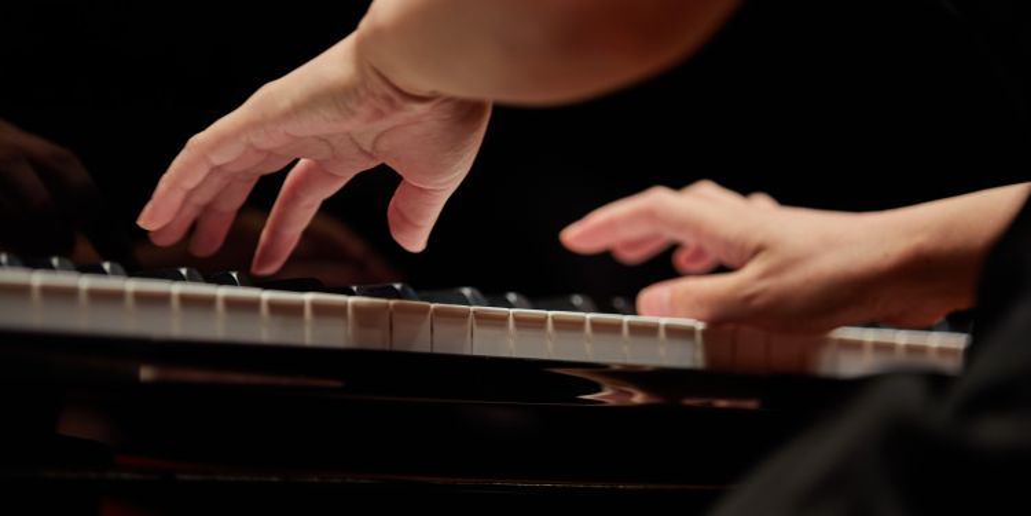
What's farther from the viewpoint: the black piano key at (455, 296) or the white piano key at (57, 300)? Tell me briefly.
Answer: The black piano key is further.
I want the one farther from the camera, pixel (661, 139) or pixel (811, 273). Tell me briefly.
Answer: Pixel (661, 139) is the more distant one.
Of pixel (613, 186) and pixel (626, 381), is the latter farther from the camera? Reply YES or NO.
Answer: NO
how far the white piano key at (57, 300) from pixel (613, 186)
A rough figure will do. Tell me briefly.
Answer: 19 in
